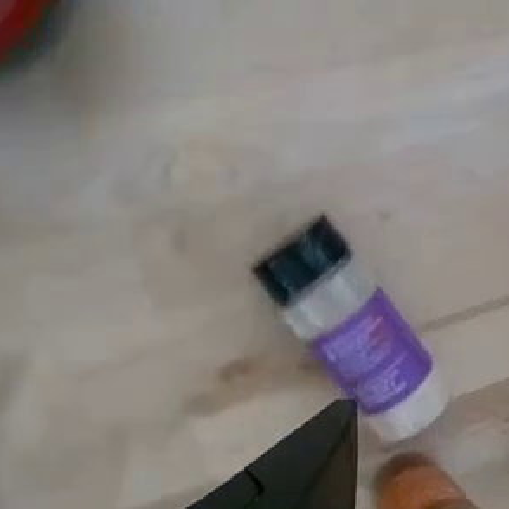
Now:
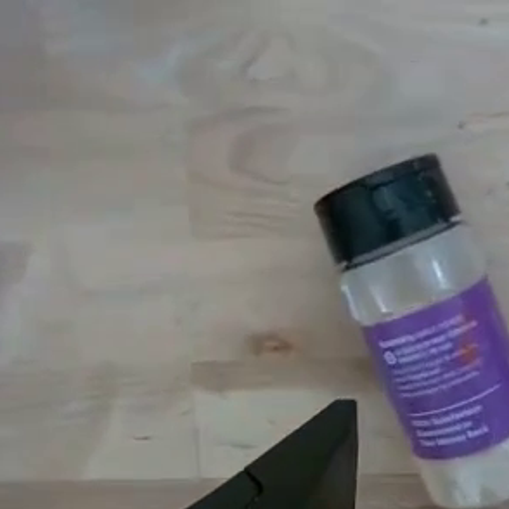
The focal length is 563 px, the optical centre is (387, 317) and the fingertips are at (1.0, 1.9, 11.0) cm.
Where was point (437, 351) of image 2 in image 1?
[361, 343]
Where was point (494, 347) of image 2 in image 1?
[396, 329]
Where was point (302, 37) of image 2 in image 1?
[202, 147]
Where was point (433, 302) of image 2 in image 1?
[351, 312]
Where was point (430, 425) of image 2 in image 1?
[369, 392]
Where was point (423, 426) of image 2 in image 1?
[364, 394]
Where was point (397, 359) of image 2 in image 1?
[336, 356]
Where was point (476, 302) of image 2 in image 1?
[378, 304]
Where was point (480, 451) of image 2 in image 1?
[405, 398]
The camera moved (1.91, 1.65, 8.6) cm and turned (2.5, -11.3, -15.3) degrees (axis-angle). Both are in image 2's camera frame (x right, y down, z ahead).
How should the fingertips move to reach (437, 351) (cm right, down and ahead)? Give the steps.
In image 1: (361, 343)
Lens distortion: small
Corrected for the turn = (361, 343) rotated by (-2.5, 11.3, 15.3) degrees = (462, 375)
Shift in x = 462 - 437 = 25 px
Pixels from centre = 462 - 387 = 75 px
Depth = (focal length × move right - pixels from centre × move ahead) / shift = (563 × 1.91 - 75 × 8.6) / 25 = (1075.33 - 645) / 25 = 430.33 / 25 = 17.2 cm
Right of the camera = (x - centre x) × depth / focal length = (437 - 387) × 17.2 / 563 = 1.5 cm
Down from the camera = (y - centre y) × depth / focal length = (351 - 317) × 17.2 / 563 = 1.0 cm
Offset = (right, down, depth) - fingertips = (1.5, 1.0, 17.2) - (1.0, 1.9, 11.0) = (0.5, -0.9, 6.2) cm
Is that point where the fingertips would close? no
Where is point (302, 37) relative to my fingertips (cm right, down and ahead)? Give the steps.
In image 1: (202, 147)
Lens distortion: small
Corrected for the turn = (202, 147) rotated by (-2.5, 11.3, 15.3) degrees = (364, 153)
Shift in y = 153 - 37 = 116 px
Pixels from centre = 153 - 317 = -164 px
Depth = (focal length × move down - pixels from centre × move ahead) / shift = (563 × 1.65 - (-164) × 8.6) / 116 = (928.95 - (-1410.4)) / 116 = 2339.35 / 116 = 20.2 cm
Right of the camera = (x - centre x) × depth / focal length = (302 - 387) × 20.2 / 563 = -3.0 cm
Down from the camera = (y - centre y) × depth / focal length = (37 - 317) × 20.2 / 563 = -10.0 cm
Offset = (right, down, depth) - fingertips = (-3.0, -10.0, 20.2) - (1.0, 1.9, 11.0) = (-4.0, -11.9, 9.2) cm
Is that point where the fingertips would close? no
